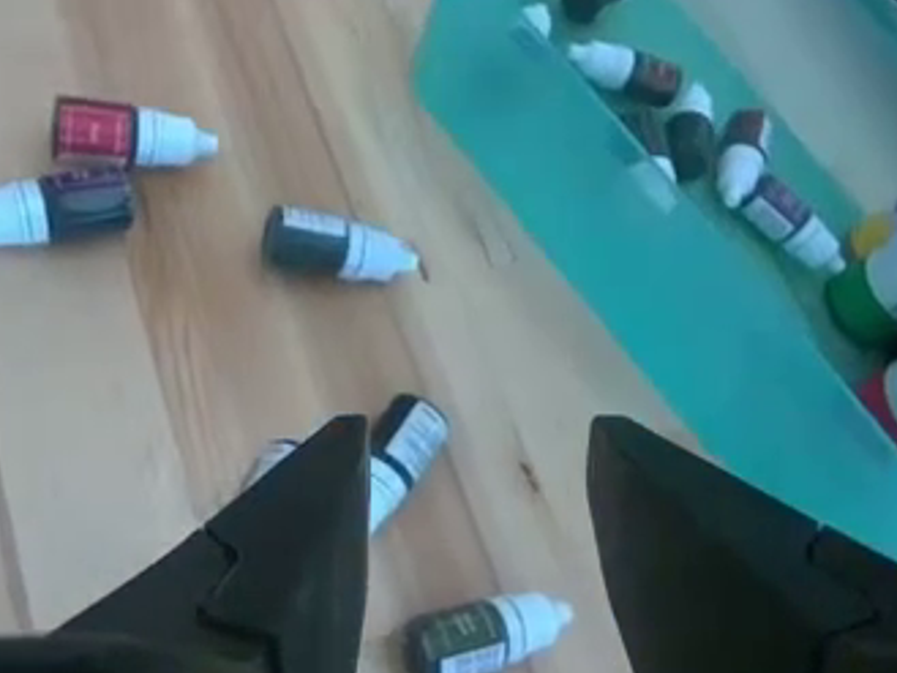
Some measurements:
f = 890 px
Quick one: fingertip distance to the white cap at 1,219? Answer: 0.177 meters
